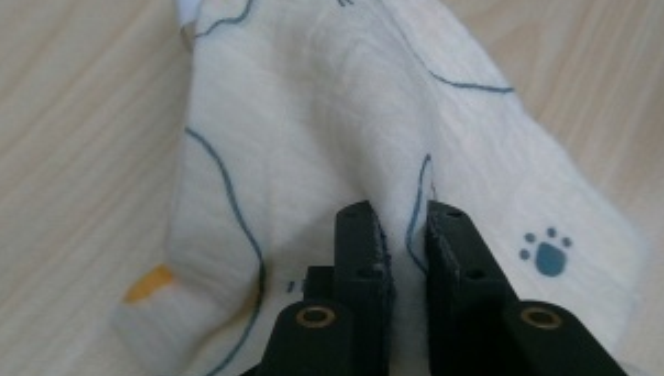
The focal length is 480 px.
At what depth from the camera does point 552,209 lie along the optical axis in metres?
0.15

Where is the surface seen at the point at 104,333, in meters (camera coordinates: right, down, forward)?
(-0.065, 0.041, 0.137)

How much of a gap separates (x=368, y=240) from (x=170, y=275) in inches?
2.42

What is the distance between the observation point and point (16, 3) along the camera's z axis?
17.0 centimetres

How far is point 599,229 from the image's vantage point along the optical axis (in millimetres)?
148

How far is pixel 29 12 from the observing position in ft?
0.56

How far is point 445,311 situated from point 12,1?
17.8cm

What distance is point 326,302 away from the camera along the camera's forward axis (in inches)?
2.94

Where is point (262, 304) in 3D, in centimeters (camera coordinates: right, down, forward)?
(-1.8, 3.1, 12.5)

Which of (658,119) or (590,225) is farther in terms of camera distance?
(658,119)

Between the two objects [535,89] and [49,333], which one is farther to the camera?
[535,89]

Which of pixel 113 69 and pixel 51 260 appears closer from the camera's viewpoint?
pixel 51 260

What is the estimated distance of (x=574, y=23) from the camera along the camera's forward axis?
0.18 m

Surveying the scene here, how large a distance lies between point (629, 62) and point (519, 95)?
0.05 meters

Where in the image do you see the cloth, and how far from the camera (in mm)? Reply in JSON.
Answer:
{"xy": [352, 146], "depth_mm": 104}

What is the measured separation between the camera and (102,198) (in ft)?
0.49

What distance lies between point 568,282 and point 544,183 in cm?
3.2

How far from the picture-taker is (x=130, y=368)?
0.12 metres
